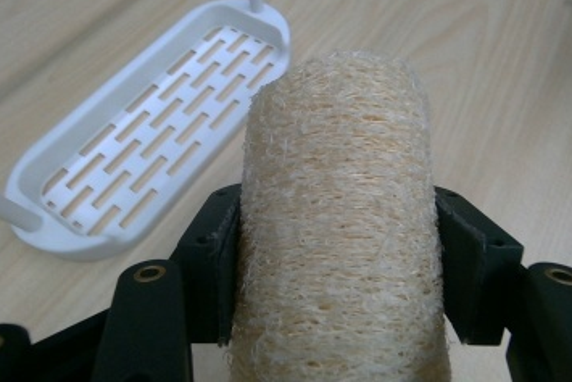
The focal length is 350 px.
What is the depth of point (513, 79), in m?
0.196
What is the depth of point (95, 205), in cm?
16.2
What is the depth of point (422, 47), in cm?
20.8
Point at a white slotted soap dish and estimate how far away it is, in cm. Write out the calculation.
Position in the image: (105, 171)
Edge pixels: (16, 234), (289, 34)
Size in the image = sqrt((289 - 16)**2 + (234 - 34)**2) = 338 px
Actual size ~ 15.9 cm
Depth = focal length * actual size / size in the image = 350 * 15.9 / 338 = 16.5 cm
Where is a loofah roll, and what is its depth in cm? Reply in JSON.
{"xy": [340, 310], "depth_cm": 5.3}
